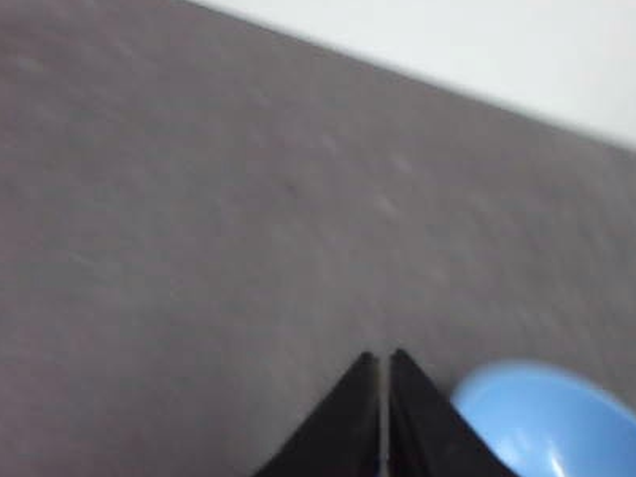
Next target the blue bowl @ 589,461: what gripper-frame move gets the fingertips there in meters?
=> Right by 0.109 m / down by 0.199 m / forward by 0.212 m
